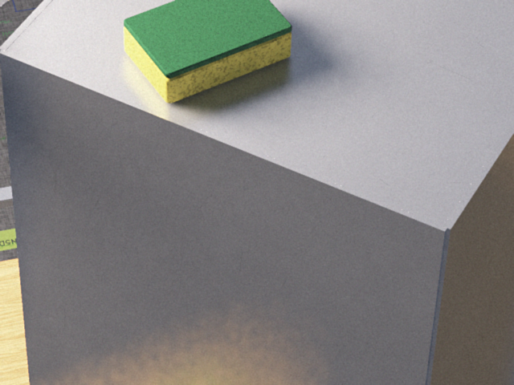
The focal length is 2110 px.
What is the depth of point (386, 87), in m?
1.644
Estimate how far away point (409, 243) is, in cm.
156.8
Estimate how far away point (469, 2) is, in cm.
171.5
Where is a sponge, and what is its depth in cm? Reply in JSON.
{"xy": [205, 42], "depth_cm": 162.6}
